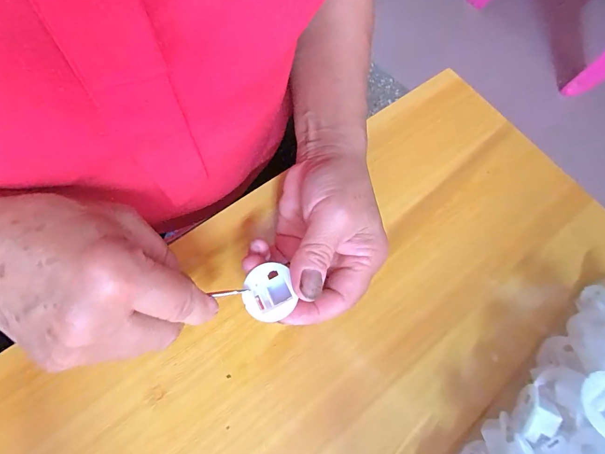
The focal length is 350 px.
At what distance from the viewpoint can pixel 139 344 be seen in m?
0.174

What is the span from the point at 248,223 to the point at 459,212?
0.568ft

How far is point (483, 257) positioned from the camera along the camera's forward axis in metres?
0.279

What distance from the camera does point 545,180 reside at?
307 millimetres

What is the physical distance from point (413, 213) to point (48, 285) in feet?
0.807

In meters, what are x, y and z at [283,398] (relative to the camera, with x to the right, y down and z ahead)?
(-0.013, 0.111, 0.237)

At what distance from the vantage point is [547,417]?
8.18 inches

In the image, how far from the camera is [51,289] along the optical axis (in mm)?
144

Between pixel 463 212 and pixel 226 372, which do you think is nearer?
pixel 226 372

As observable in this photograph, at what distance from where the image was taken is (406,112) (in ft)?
1.040

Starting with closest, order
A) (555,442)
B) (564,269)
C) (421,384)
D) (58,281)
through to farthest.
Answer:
(58,281) → (555,442) → (421,384) → (564,269)

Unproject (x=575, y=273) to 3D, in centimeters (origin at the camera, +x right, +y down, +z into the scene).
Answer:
(21.3, 3.5, 27.9)

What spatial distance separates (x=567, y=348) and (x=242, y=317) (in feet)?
0.724

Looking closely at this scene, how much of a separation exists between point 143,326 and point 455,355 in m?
0.211

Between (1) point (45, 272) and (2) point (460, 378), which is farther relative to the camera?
(2) point (460, 378)

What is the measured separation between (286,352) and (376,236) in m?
0.101

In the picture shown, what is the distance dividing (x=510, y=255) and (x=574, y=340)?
0.221ft

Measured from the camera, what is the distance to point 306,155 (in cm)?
25.0

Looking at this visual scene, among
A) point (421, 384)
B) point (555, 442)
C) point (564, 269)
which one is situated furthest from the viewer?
point (564, 269)

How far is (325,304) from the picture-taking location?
209 mm

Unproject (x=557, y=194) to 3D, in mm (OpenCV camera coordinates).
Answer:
(220, -29, 303)

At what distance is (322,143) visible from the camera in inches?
9.64

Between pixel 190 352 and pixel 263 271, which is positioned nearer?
pixel 263 271
